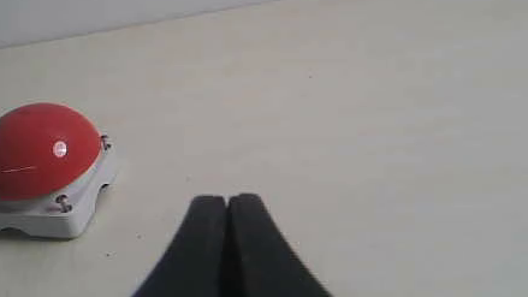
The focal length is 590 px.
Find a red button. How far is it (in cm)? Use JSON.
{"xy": [39, 165], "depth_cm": 40.3}
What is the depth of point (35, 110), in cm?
43.2
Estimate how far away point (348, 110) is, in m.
0.486
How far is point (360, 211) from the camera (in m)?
0.385
